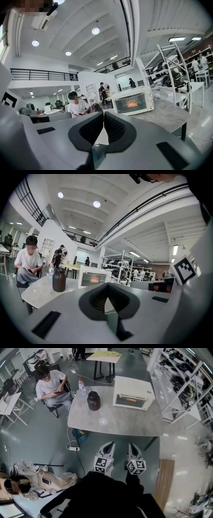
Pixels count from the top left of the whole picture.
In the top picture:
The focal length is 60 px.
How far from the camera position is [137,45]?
1707mm

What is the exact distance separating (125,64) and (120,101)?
5194 millimetres

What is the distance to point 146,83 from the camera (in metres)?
2.458

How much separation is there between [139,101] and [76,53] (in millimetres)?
6414

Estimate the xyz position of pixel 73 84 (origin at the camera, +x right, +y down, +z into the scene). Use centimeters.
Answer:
(-310.5, -9.7, 467.7)

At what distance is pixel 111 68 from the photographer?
556.7cm

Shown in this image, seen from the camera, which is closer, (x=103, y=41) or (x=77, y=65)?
(x=103, y=41)

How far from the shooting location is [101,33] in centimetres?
338.7

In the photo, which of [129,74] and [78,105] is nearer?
[78,105]

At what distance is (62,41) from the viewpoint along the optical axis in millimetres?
2892

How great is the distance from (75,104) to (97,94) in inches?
124.97

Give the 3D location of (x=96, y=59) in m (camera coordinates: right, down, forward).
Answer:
(-1.194, -3.139, 6.385)

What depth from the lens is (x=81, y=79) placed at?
4.976 metres

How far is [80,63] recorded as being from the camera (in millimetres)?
5644

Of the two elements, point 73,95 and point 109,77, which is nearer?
point 73,95

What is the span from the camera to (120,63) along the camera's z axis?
17.498 ft

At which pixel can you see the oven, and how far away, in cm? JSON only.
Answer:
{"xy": [133, 101], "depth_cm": 53.2}

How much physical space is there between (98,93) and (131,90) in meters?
3.920
